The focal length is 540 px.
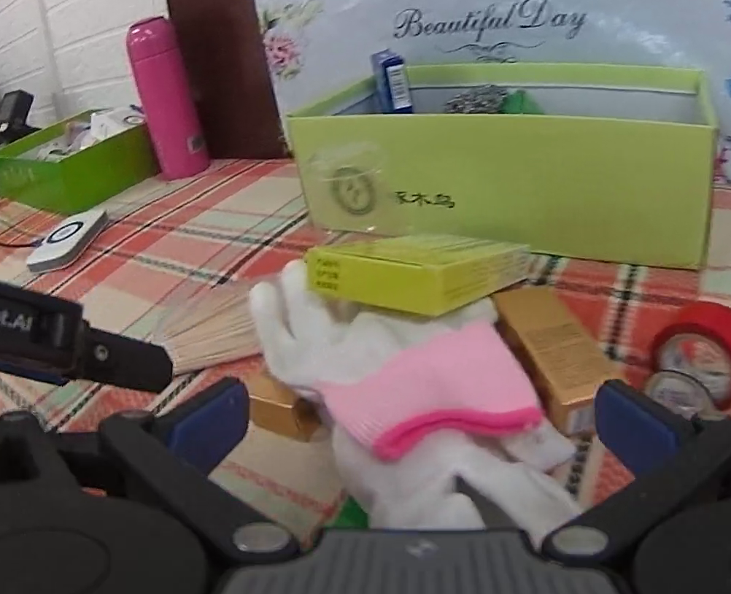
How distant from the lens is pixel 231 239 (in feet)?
1.396

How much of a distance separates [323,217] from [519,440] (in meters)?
0.260

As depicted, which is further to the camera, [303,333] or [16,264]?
[16,264]

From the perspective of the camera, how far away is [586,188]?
28.3 centimetres

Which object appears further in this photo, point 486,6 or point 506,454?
point 486,6

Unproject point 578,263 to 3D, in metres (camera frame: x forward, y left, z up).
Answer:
(0.310, -0.129, 0.019)

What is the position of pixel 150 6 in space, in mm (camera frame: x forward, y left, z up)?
(619, 302, 382)

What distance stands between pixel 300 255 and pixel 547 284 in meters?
0.173

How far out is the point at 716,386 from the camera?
18.9cm

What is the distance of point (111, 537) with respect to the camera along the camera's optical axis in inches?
2.22

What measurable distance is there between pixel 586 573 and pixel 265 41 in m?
0.578

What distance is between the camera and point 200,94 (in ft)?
2.067

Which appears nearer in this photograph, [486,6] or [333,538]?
[333,538]

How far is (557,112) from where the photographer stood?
1.347 feet

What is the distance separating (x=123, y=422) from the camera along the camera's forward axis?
0.287 ft

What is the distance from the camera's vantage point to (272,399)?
0.236 m

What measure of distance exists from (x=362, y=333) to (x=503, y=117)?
5.89 inches

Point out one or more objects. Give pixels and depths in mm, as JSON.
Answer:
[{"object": "gold box", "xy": [550, 355], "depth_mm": 219}, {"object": "pink cuff", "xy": [419, 369], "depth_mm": 196}, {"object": "yellow-green carton", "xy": [419, 274], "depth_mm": 214}, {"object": "light green open box", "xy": [513, 187], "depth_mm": 307}, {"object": "white charger", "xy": [68, 238], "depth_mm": 459}, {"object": "pink bottle", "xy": [167, 99], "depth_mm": 579}]
